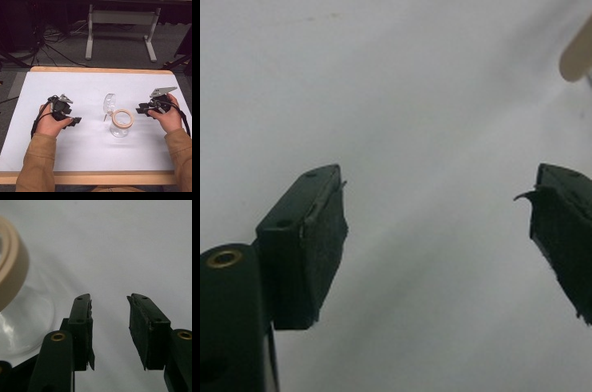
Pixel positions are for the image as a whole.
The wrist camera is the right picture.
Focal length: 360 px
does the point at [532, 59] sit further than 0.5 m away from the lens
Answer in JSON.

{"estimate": false}

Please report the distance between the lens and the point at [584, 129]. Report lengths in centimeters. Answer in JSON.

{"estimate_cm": 19.5}

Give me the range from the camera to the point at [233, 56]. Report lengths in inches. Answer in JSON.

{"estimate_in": 7.6}

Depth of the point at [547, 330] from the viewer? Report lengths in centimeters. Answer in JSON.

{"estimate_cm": 15.4}

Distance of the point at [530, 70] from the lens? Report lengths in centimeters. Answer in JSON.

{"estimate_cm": 20.7}

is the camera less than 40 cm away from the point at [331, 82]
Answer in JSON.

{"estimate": true}

